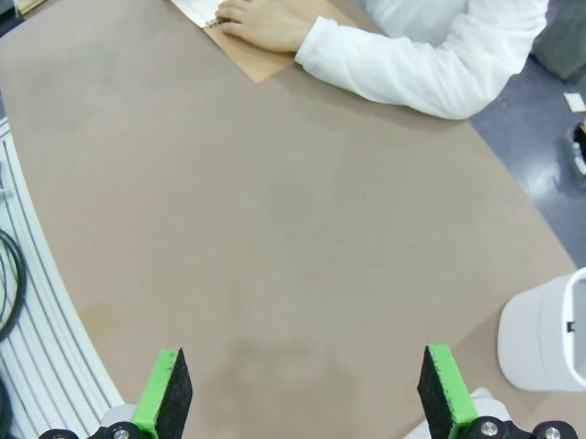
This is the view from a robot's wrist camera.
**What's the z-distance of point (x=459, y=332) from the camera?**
464 mm

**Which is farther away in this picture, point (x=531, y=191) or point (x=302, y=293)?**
Point (x=531, y=191)

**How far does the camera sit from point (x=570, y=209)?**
1596 mm

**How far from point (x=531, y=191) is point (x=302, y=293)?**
1559 mm

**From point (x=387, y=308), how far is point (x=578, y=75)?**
2166 mm

